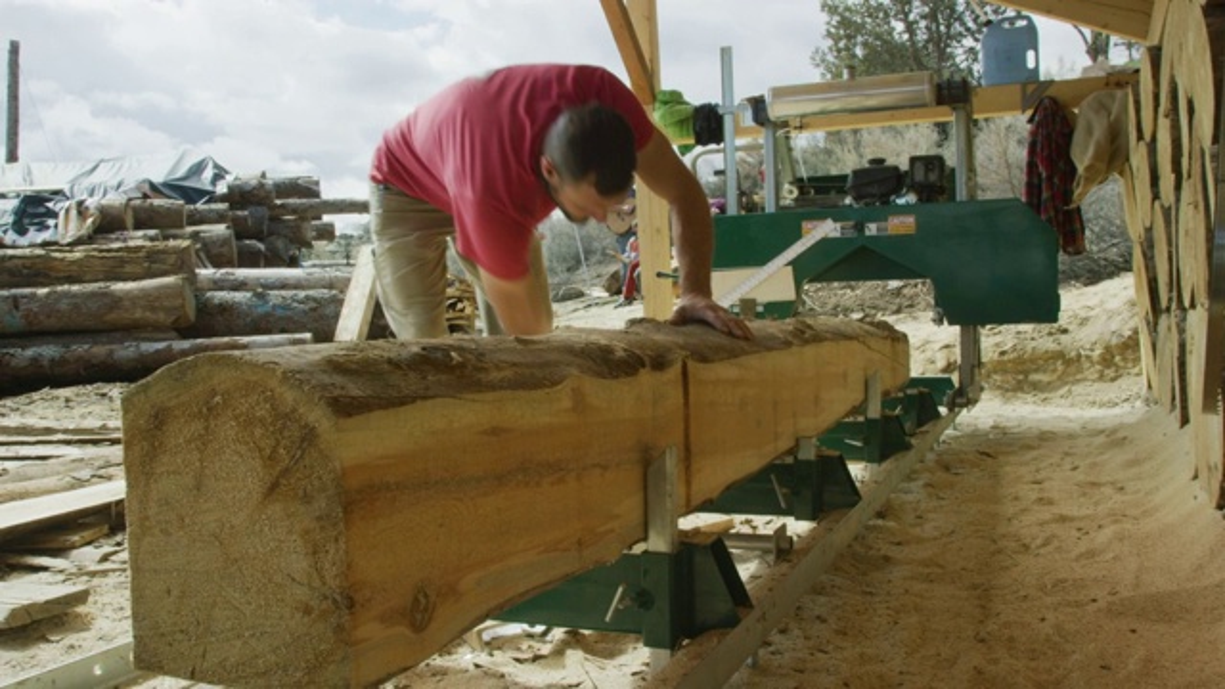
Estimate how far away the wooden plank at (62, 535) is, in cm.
337.9
